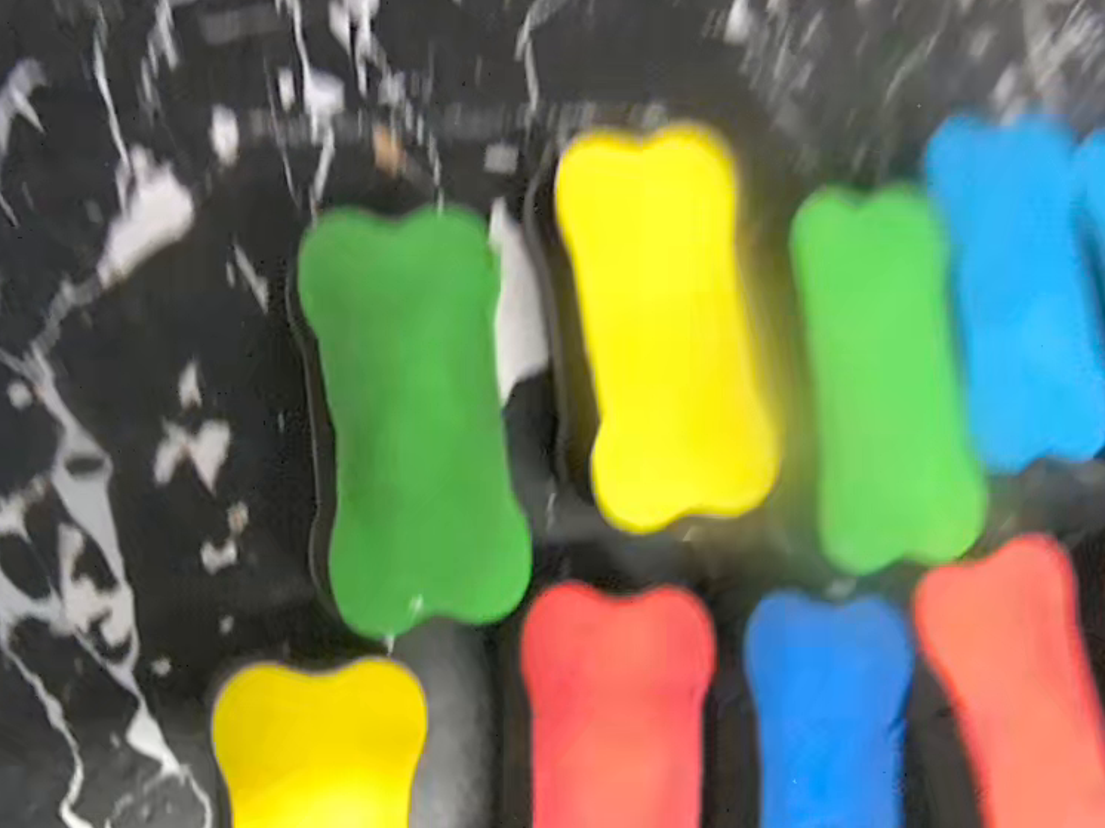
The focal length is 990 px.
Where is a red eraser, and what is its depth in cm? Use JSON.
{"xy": [616, 659], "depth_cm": 18.5}
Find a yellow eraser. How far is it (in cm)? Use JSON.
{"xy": [320, 739], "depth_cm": 17.1}
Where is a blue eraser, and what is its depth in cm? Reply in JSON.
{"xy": [824, 653], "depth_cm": 19.3}
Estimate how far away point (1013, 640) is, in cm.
20.3
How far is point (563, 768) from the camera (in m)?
0.18
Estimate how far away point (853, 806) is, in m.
0.19
